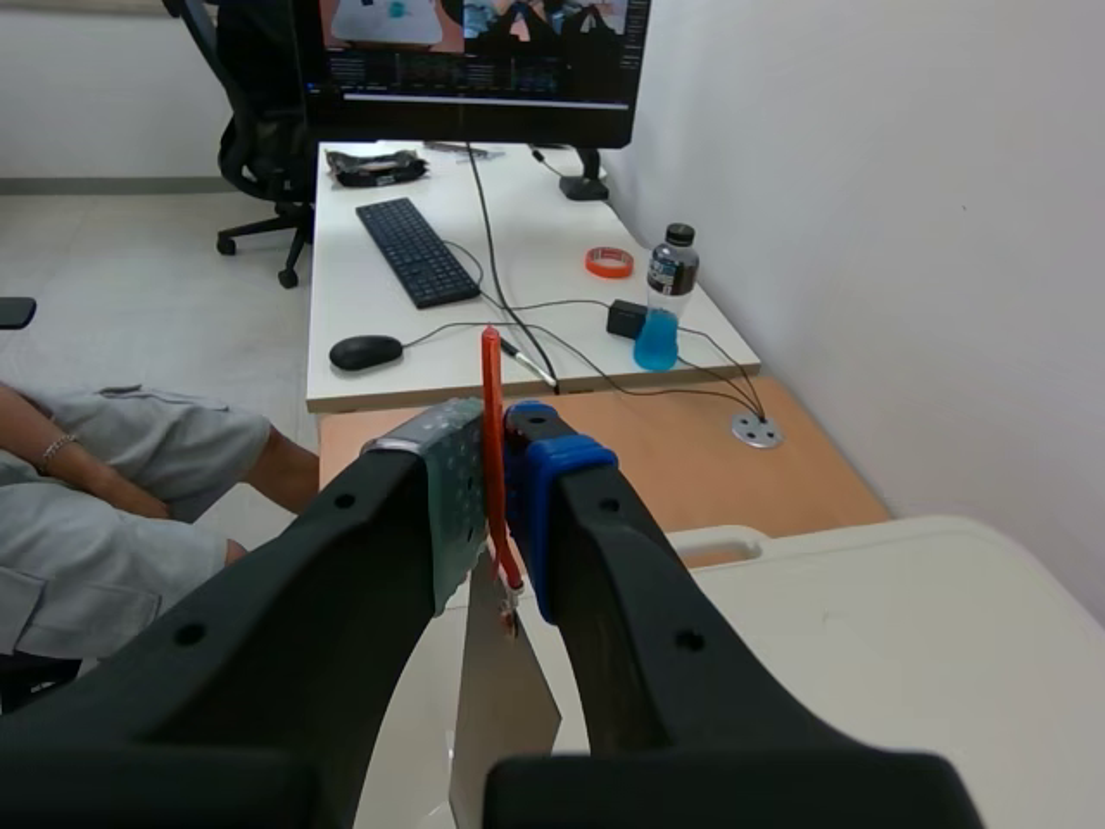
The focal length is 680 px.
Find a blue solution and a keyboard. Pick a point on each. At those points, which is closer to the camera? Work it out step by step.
Blue solution: pixel (658, 344), depth: about 103.3 cm
Keyboard: pixel (435, 280), depth: about 115.9 cm
Compare the depths: 103.3 < 115.9
Closer: blue solution
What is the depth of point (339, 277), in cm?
117.1
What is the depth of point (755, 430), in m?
0.959
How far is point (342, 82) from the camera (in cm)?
116.2
